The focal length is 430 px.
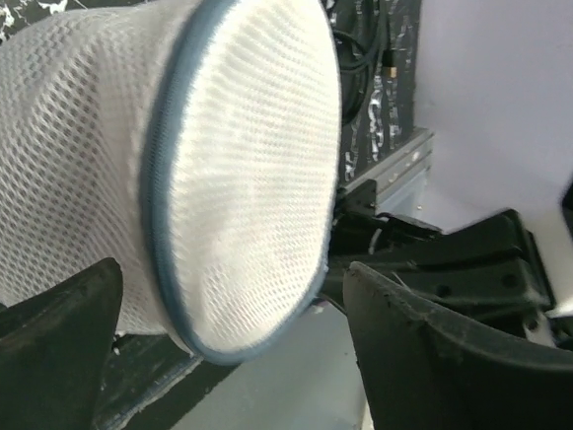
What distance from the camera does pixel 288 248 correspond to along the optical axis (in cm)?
21.4

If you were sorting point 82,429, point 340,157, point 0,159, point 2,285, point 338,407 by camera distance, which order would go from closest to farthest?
point 82,429 < point 0,159 < point 2,285 < point 340,157 < point 338,407

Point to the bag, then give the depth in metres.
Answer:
(154,163), 0.123 metres

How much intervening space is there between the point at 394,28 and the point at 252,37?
0.44m

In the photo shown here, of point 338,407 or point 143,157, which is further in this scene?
point 338,407

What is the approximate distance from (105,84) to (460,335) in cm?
11.9

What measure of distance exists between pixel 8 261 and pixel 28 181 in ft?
0.13

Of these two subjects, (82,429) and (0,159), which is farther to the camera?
(0,159)

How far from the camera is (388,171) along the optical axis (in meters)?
0.62

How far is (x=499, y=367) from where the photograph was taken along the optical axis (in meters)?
0.07

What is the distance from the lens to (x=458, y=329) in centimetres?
8.9

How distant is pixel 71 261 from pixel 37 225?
0.02 meters

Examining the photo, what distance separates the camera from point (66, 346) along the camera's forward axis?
99 millimetres

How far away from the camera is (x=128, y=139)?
12.5 centimetres

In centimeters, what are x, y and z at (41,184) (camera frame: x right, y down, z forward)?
(-8.7, -1.1, 14.2)

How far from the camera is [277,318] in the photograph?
20.2 centimetres

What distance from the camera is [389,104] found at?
57.2 centimetres

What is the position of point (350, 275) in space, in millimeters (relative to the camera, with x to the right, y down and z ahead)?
(21, 20, 147)
